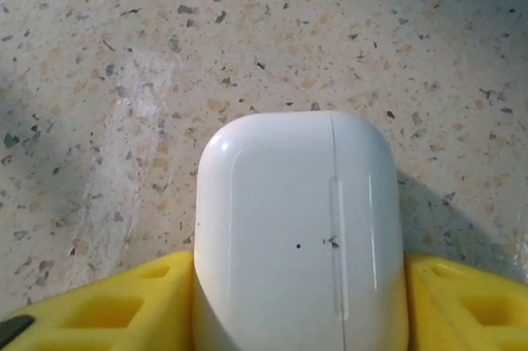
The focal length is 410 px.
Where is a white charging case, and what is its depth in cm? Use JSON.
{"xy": [300, 284], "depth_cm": 7.6}
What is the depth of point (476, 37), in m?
0.115
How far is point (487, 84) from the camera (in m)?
0.111
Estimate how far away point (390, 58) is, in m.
0.113
